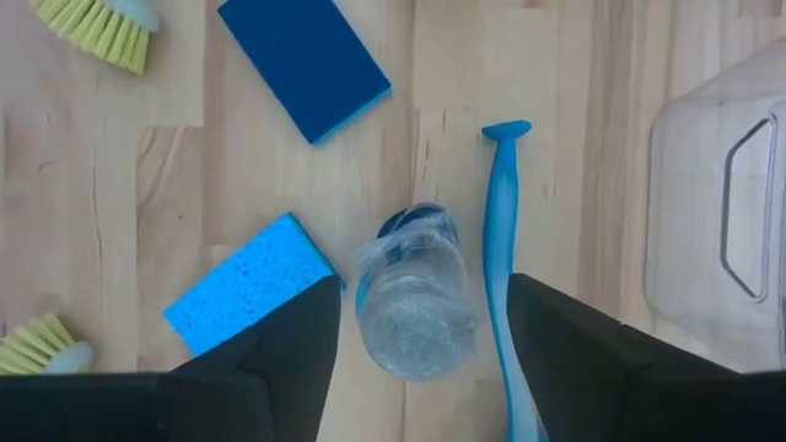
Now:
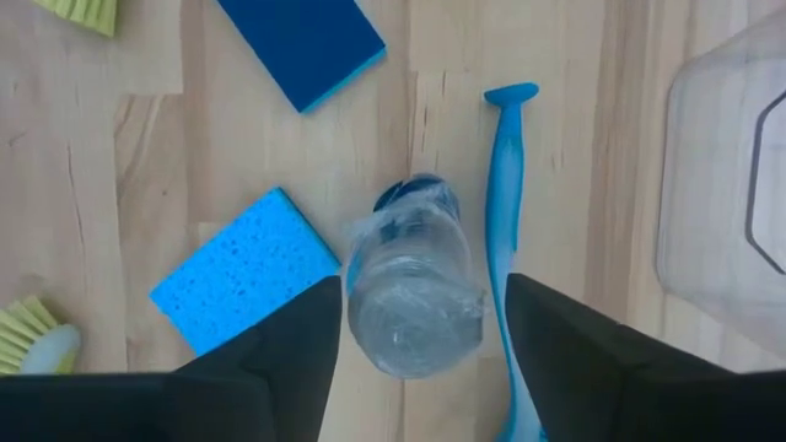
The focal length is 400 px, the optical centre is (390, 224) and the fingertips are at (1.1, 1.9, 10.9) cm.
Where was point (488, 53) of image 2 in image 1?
[486, 93]
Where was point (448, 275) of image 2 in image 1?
[448, 292]
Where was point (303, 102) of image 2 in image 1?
[314, 135]
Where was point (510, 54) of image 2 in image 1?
[505, 94]
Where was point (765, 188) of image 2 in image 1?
[739, 214]
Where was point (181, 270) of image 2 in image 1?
[194, 291]
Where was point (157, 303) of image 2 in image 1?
[170, 322]
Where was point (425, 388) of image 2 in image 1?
[426, 394]
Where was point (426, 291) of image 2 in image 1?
[429, 305]
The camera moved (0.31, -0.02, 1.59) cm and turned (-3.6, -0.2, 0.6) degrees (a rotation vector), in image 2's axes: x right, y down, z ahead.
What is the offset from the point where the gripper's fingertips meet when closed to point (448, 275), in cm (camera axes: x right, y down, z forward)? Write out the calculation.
In image 1: (448, 292)
Lens distortion: small
Corrected for the turn = (448, 292) rotated by (3.6, 0.2, -0.6) degrees = (449, 266)
Parallax in y = 266 − 275 = -9 px, too small to triangulate
Estimated depth ≈ 9.0 cm
Right of the camera = (x − centre x) × depth ÷ focal length = (448 − 390) × 9.0 ÷ 400 = 1.3 cm
Down from the camera = (y − centre y) × depth ÷ focal length = (275 − 224) × 9.0 ÷ 400 = 1.1 cm
From the fingertips = (right, down, depth) − fingertips = (1.3, 1.1, 9.0) − (1.1, 1.9, 10.9) = (0.2, -0.8, -1.9) cm
Between the fingers? maybe
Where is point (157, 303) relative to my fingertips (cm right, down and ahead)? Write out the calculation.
In image 1: (170, 322)
Lens distortion: small
Corrected for the turn = (170, 322) rotated by (3.6, 0.2, -0.6) degrees = (176, 298)
Parallax in x = 176 − 157 = 19 px
Pixels from centre = 176 − 390 = -214 px
Depth = (focal length × move right − pixels from centre × move ahead) ÷ parallax = (400 × 0.31 − (-214) × 1.59) ÷ 19 = (124 − (-340.26)) ÷ 19 = 464.26 ÷ 19 = 24.4 cm
Right of the camera = (x − centre x) × depth ÷ focal length = (157 − 390) × 24.4 ÷ 400 = -14.2 cm
Down from the camera = (y − centre y) × depth ÷ focal length = (303 − 224) × 24.4 ÷ 400 = 4.8 cm
From the fingertips = (right, down, depth) − fingertips = (-14.2, 4.8, 24.4) − (1.1, 1.9, 10.9) = (-15.3, 2.9, 13.5) cm
Between the fingers? no
